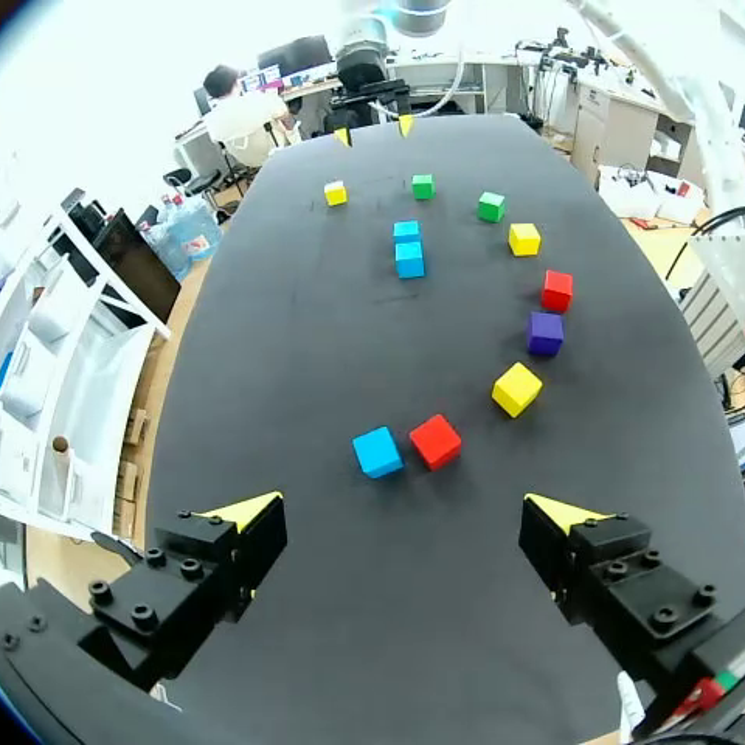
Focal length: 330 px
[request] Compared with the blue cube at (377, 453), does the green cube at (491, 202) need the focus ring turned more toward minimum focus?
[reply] No.
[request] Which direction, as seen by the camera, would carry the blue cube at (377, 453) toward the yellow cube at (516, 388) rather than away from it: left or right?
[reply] Right.
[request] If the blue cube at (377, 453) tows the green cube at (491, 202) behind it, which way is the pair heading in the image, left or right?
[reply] Left.
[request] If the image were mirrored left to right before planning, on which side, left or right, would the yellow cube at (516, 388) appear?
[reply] Left.
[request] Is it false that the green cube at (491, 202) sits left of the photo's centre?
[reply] Yes.
